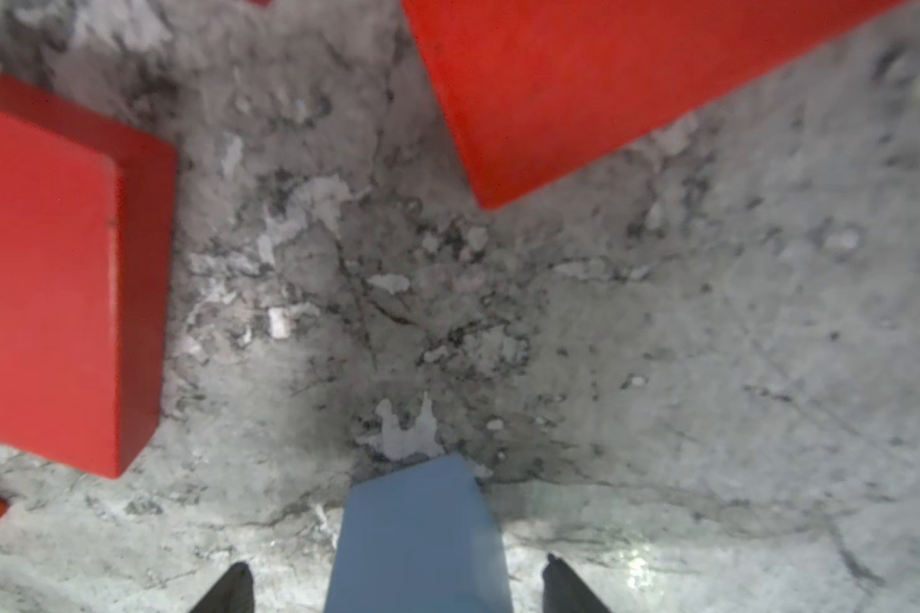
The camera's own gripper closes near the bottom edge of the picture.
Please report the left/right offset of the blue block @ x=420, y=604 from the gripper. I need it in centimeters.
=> right by 0.4 cm
